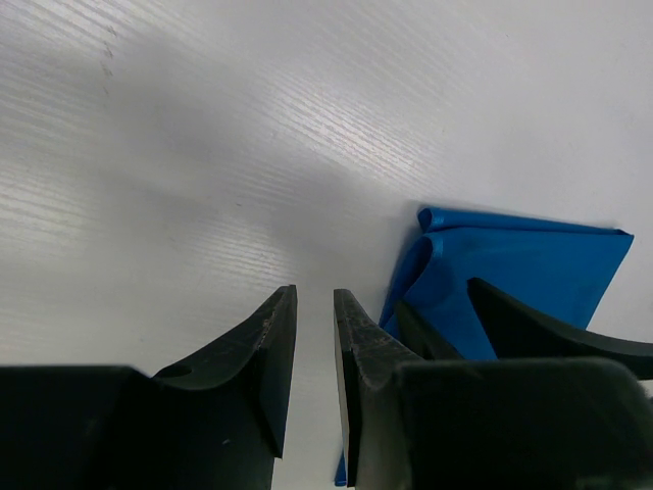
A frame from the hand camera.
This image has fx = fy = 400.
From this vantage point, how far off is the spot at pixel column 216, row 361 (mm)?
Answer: Around 79 mm.
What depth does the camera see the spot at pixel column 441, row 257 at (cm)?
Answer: Around 26.5 cm.
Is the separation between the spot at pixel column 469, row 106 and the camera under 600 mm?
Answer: Yes.
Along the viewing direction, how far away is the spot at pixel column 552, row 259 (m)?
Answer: Around 0.326 m.
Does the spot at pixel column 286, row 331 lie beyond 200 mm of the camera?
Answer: No.
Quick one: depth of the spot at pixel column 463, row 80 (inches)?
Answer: Around 9.3 in.
